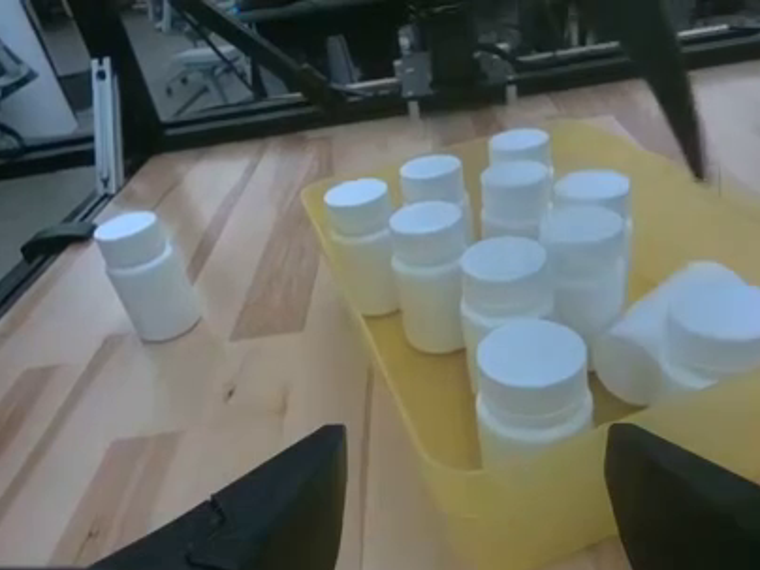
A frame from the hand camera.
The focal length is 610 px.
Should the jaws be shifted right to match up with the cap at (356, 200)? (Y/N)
N
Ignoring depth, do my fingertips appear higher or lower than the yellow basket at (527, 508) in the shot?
Higher
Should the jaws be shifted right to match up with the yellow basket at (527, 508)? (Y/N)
Y
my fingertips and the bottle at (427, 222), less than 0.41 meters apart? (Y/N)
Y
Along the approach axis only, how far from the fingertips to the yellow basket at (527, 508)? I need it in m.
Roughly 0.064 meters
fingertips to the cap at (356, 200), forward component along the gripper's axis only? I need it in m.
Roughly 0.235 meters
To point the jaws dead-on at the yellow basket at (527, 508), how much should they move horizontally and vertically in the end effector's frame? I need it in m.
Right by 0.022 meters; down by 0.060 meters
